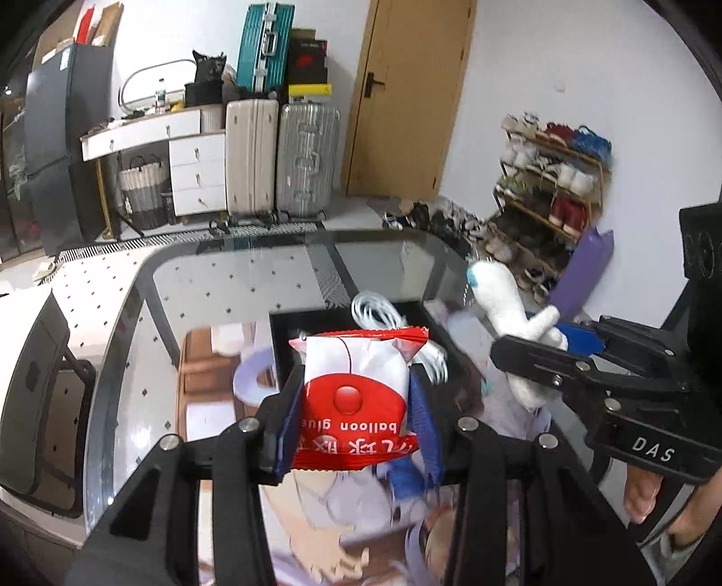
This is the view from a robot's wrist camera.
Can you tell how far the printed mat at column 315, row 518 is from the camera? Report lengths in cm. Leave out the unit. Answer: 18.1
Can you tell how far pixel column 378, row 433 is from the camera? Report lengths in cm. Leave out the unit. Answer: 9.6
Can you tell how far the shoe rack at column 550, row 180 is from the camera? Report lengths in cm. Leave out the unit. Answer: 109.2
Can you tell how far the plush toy at column 510, row 297 is from the camera? Report lengths in cm. Leave out the unit. Answer: 12.8
Can you tell how far pixel column 481, row 368 is from the camera? Report lengths in cm. Leave out the unit. Answer: 34.9
Can you tell how far pixel column 574, row 367 is from the camera? Report lengths in cm. Leave out the unit. Answer: 8.4
